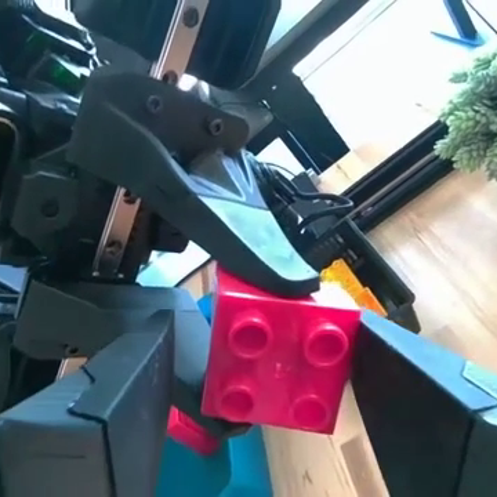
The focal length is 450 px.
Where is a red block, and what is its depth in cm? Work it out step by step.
Position in the image: (283, 338)
Edges: (211, 342), (349, 362)
Apparent size = √((349 − 211)² + (362 − 342)²) = 139 px
True size ≈ 3.0 cm
Distance = focal length × true size / apparent size = 450 × 3.0 / 139 = 9.7 cm
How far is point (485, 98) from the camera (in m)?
0.36
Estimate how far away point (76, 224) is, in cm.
15.2
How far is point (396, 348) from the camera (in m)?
0.08
